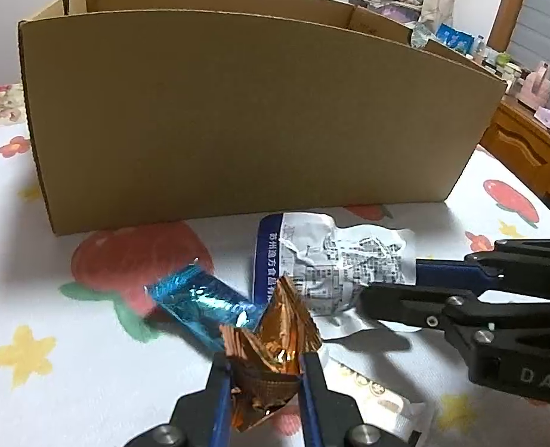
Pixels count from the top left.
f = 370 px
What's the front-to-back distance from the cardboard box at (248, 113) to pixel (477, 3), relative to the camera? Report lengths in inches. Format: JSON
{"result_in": 54.6}

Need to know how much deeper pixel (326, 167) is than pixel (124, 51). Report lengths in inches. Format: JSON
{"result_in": 3.6}

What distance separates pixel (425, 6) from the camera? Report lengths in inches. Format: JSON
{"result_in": 67.8}

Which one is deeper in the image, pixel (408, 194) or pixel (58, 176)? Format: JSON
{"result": "pixel (408, 194)"}

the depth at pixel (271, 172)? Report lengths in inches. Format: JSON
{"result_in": 8.4}

